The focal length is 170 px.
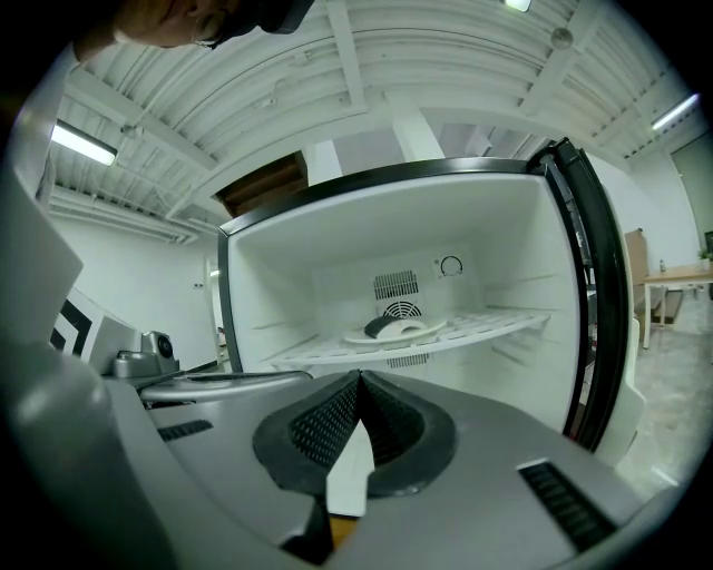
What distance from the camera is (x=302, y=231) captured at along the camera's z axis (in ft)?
0.592

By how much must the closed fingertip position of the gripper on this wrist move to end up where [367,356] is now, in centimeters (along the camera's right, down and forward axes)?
(1.5, 2.1, 6.6)

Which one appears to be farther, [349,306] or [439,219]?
[349,306]

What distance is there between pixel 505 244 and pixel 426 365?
0.877 feet

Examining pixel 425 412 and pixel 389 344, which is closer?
pixel 425 412

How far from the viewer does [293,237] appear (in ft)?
0.626

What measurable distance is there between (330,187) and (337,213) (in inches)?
1.01

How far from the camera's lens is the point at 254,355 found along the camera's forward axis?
0.559 ft

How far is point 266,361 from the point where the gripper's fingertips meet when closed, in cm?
14.1

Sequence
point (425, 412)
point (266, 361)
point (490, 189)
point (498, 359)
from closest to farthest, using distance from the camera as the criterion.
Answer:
1. point (425, 412)
2. point (490, 189)
3. point (266, 361)
4. point (498, 359)

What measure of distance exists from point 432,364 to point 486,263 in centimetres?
22.6

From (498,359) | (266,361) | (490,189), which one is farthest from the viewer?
(498,359)

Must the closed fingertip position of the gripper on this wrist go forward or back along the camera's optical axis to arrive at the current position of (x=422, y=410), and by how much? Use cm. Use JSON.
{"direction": "back", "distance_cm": 4.8}

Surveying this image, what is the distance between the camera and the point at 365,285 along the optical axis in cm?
34.6

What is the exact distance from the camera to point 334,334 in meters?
0.346

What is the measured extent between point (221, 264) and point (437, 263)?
35.8 cm

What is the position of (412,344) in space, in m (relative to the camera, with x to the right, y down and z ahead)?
(0.059, 0.063, 0.177)

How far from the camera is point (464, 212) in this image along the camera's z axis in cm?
18.1

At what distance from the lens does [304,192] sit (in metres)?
0.146

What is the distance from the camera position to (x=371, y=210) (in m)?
0.163

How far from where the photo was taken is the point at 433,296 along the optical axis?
0.320 metres

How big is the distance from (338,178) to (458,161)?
117 millimetres

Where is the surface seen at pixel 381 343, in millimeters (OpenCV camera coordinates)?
(27, 69, 200)

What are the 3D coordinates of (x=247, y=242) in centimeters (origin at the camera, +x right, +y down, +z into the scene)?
(-13.0, -5.4, 17.1)

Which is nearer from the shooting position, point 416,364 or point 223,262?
point 223,262

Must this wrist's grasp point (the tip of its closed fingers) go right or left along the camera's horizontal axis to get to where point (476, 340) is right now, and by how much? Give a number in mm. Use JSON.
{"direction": "right", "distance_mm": 132}

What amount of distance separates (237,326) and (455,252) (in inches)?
15.06
